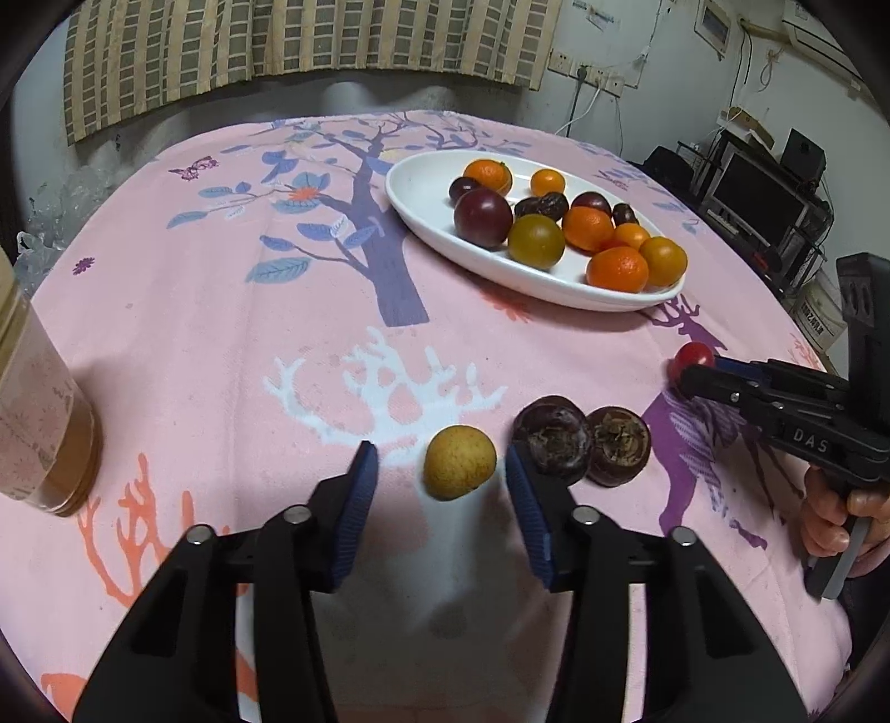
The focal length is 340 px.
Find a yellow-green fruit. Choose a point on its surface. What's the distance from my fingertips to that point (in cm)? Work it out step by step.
Where the fingertips would meet: at (439, 455), depth ≈ 13.1 cm
Yellow-green fruit: at (461, 457), depth ≈ 11.5 cm
Ahead = object depth - fingertip depth = 11.5 - 13.1 = -1.6 cm
Right of the fingertips ≈ 0.8 cm
Down from the fingertips ≈ -0.3 cm
Straight-line distance = sqrt(ahead^2 + right^2 + down^2) = sqrt((-1.6)^2 + 0.8^2 + (-0.3)^2) = 1.8 cm
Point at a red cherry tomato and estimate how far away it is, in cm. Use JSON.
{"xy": [693, 352], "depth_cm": 16.3}
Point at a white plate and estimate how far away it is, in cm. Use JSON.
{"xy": [418, 182], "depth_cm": 26.6}
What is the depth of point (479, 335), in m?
0.177
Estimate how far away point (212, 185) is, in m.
0.255
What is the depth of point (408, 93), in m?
0.753
